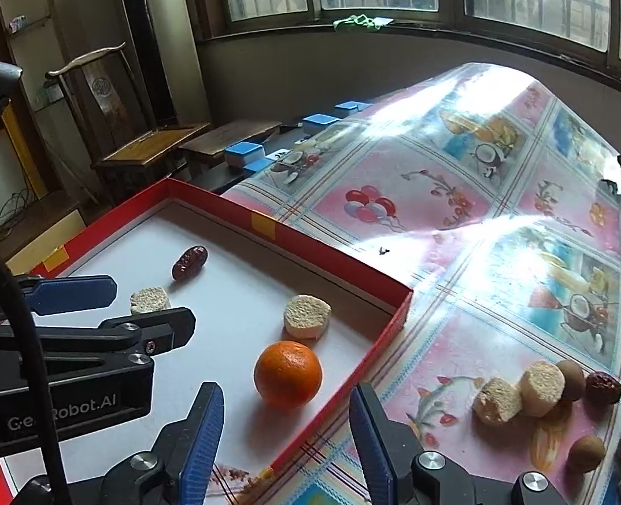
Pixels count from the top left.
depth gap the spot at <256, 104> vs the tablecloth at pixel <394, 251> (meters):
1.447
closer: the spot at <59, 262> or the spot at <56, 40>:
spot at <59, 262>
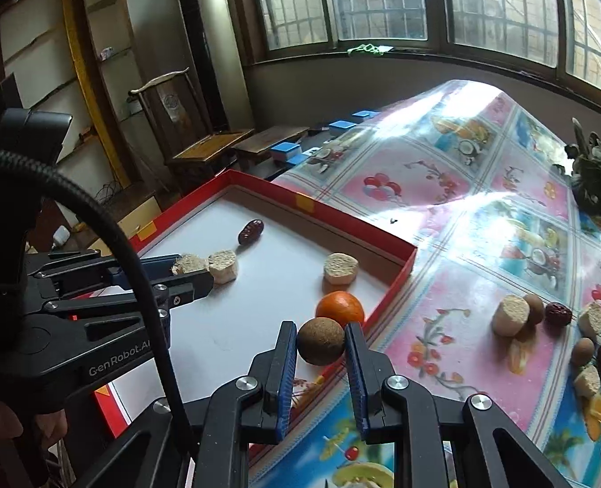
depth gap the glossy patterned tablecloth at pixel <447, 221> vs the orange at pixel <340, 307> (meters):
0.094
closer: the spot at <337, 58> or the brown round fruit at pixel <321, 341>:
brown round fruit at pixel <321, 341>
